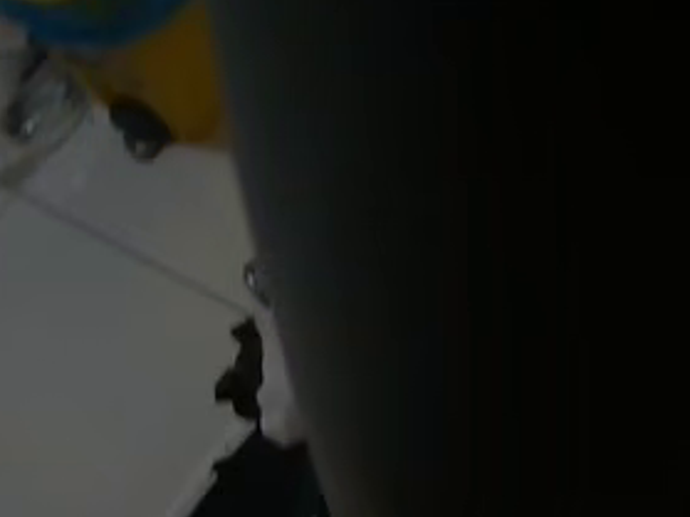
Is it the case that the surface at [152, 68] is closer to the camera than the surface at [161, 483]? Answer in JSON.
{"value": false}
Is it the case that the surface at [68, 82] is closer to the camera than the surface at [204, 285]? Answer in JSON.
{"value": false}
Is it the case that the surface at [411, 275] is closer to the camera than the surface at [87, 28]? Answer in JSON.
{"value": true}
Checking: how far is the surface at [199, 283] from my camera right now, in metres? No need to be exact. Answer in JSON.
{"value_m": 0.85}
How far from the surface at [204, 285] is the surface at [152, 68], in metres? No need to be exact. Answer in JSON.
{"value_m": 0.20}
